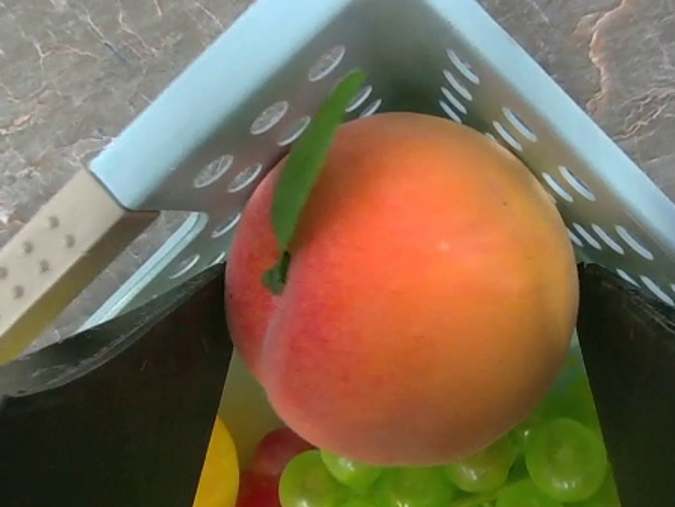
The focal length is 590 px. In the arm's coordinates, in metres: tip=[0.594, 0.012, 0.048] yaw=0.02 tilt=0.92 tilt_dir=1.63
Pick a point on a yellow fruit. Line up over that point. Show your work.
Yellow fruit: pixel (215, 501)
Where the gripper would land: (404, 271)
Gap right in the picture ≈ -0.046 m
Gap up in the picture ≈ -0.057 m
Picture right, in the arm's axes = (cos(yaw), sin(yaw)) = (cos(0.02), sin(0.02)) = (1.000, 0.020)
Picture up, in the arm's axes = (-sin(yaw), cos(yaw)) = (-0.020, 1.000)
Move = gap right · picture right + gap up · picture up = -0.046 · (1.000, 0.020) + (-0.057) · (-0.020, 1.000) = (-0.045, -0.058) m
Target = tip + move = (0.594, 0.012) + (-0.045, -0.058) = (0.549, -0.046) m
Distance to move = √((-0.045)² + (-0.058)²) = 0.073 m
Lined up before moving (within 0.02 m)? 0.073 ≥ 0.02, so no
